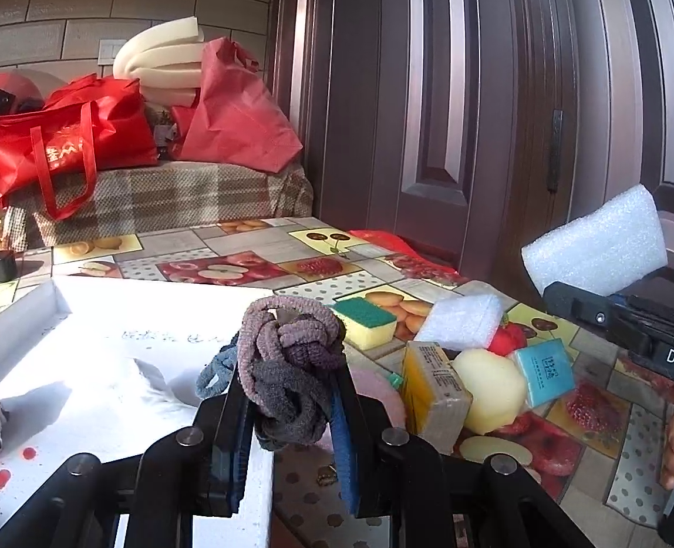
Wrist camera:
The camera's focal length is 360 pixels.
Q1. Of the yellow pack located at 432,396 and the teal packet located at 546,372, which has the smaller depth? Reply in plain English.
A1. That would be the yellow pack.

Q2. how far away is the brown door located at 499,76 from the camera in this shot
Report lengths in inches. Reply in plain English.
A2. Around 25.9 inches.

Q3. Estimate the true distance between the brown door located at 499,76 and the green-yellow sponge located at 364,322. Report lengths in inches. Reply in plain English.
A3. About 26.4 inches.

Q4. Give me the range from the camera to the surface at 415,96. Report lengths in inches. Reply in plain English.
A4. Around 34.3 inches.

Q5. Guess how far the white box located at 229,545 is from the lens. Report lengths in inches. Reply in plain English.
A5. Roughly 5.3 inches.

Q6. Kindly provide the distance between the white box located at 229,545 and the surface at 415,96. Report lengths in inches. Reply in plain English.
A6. 38.9 inches or so.

